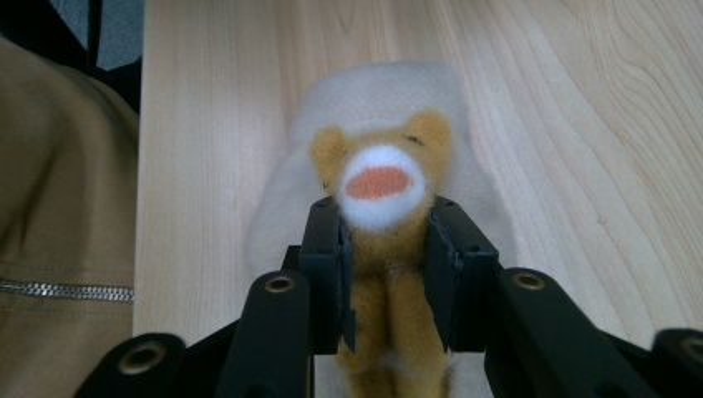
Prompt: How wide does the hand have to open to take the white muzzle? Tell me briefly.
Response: Best guess: 2.0 cm.

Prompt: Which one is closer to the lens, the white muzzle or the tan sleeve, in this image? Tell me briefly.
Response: Going with the white muzzle.

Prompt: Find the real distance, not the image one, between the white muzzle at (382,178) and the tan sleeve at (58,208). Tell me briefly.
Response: 20.1 cm

